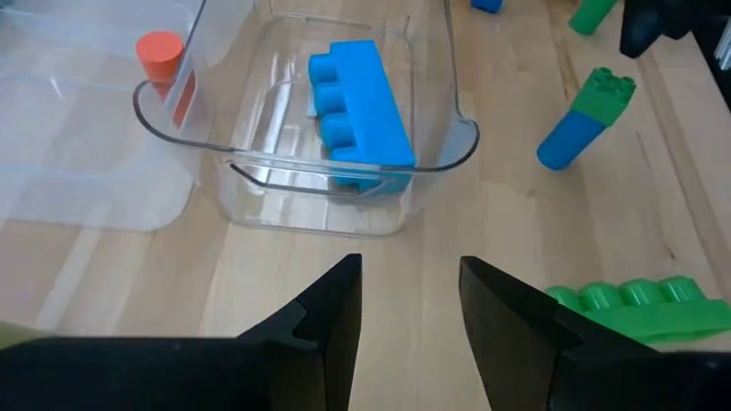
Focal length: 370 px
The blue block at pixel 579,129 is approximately 2.7 cm in width.
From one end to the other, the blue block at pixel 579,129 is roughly 5.4 cm.
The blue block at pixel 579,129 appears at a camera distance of 28.3 cm.
